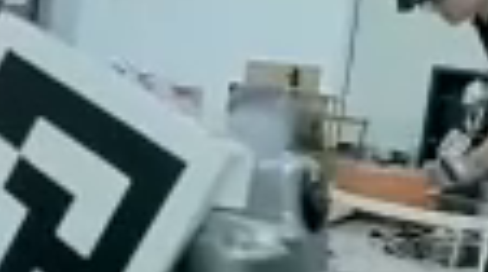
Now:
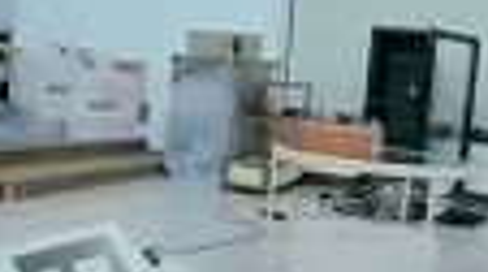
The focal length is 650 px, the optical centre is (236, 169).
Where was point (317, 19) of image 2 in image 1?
[377, 55]
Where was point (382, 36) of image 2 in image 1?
[440, 76]
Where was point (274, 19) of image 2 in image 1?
[334, 53]
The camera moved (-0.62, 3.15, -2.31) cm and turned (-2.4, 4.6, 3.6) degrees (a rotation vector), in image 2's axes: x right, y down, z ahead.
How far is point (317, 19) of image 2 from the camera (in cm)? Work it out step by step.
In image 1: (377, 55)
Lens distortion: small
Without the rotation = (377, 55) rotated by (2.4, -4.6, -3.6) degrees = (316, 21)
Shift in y = 21 - 19 = 2 px, too small to triangulate
Depth by eye ≈ 462.1 cm
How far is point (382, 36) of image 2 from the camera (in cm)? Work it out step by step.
In image 1: (440, 76)
Lens distortion: too large to triangulate
Depth by eye ≈ 385.3 cm
